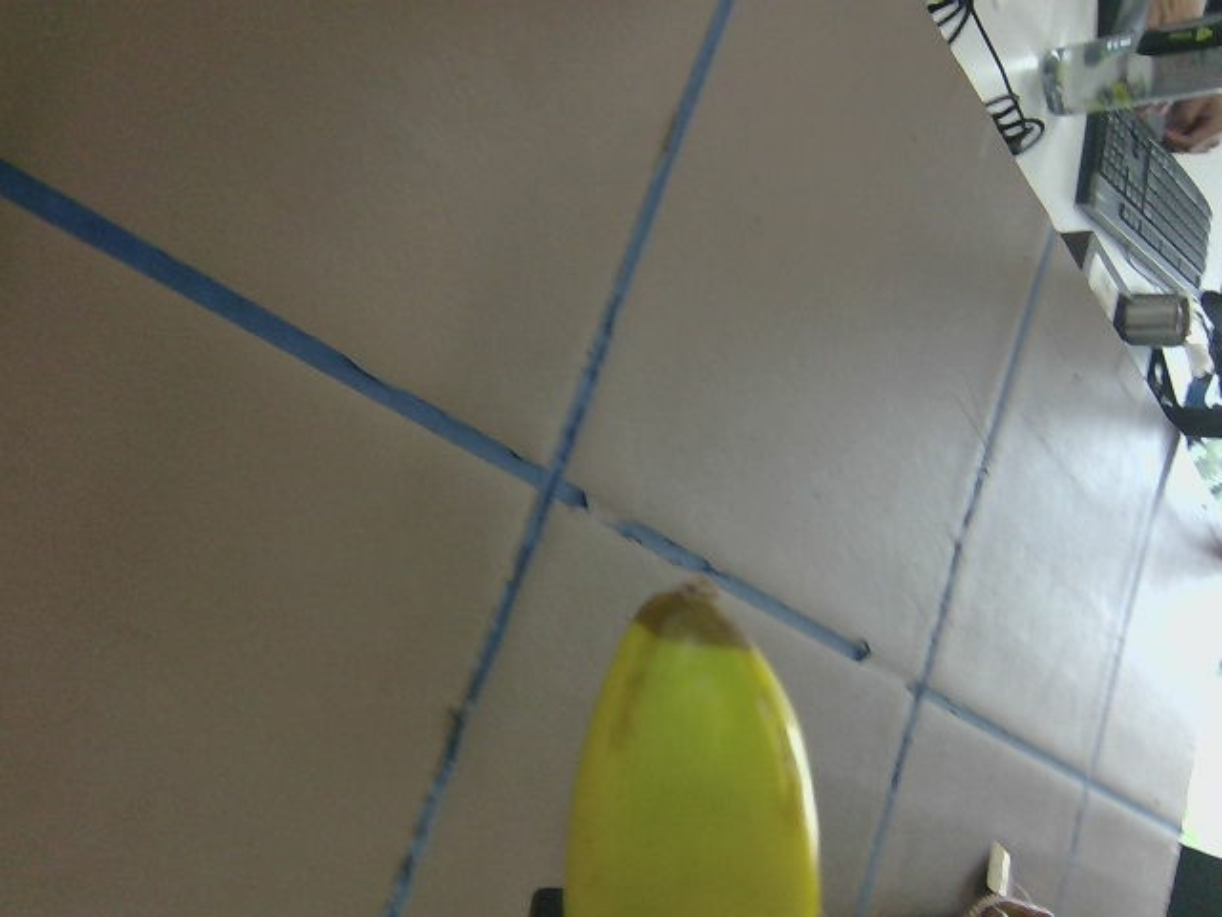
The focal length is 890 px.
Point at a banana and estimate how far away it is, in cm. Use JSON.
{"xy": [694, 822], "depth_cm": 10.8}
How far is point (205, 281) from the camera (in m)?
0.308
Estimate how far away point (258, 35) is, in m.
0.312
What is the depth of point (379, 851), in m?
0.376
